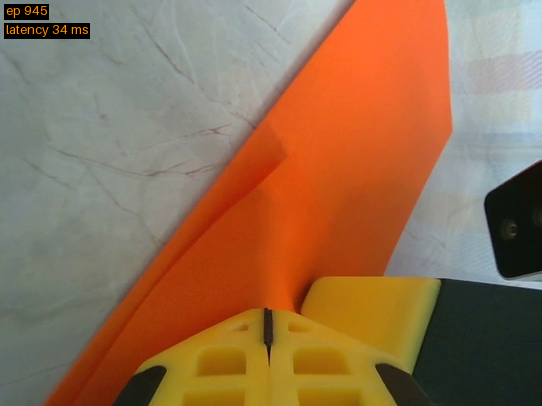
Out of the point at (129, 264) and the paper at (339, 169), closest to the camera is the point at (129, 264).
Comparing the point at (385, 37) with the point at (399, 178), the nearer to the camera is the point at (385, 37).
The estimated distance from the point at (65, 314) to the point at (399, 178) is 13.2cm.
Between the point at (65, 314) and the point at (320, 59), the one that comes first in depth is the point at (65, 314).
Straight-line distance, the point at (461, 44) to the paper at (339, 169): 12.1cm.
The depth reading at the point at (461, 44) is 17.3cm.
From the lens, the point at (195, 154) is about 7.7cm away.
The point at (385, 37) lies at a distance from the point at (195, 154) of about 9.2cm.
